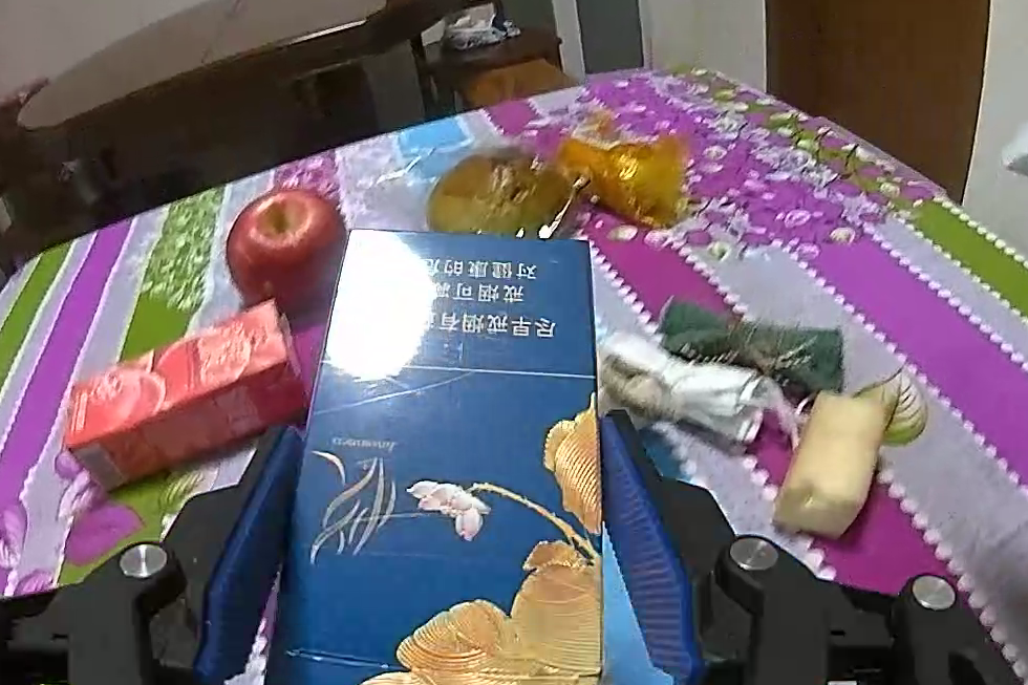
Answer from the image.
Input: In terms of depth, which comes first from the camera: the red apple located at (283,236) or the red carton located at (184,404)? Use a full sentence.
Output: Of the two, the red apple located at (283,236) and the red carton located at (184,404), the one nearest the camera is the red carton.
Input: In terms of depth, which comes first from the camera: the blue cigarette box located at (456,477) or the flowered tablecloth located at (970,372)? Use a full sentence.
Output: Of the two, the blue cigarette box located at (456,477) and the flowered tablecloth located at (970,372), the one nearest the camera is the blue cigarette box.
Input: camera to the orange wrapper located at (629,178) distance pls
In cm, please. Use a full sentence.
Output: The orange wrapper located at (629,178) is at a depth of 40.2 cm.
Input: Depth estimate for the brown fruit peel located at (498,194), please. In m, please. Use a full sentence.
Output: The distance between the lens and the brown fruit peel located at (498,194) is 0.400 m.
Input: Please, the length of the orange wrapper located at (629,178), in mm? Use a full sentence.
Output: The overall length of the orange wrapper located at (629,178) works out to 80 mm.
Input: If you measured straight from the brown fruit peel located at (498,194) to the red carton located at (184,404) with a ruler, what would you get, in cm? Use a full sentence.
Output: A straight line from the brown fruit peel located at (498,194) to the red carton located at (184,404) would be 22.5 cm long.
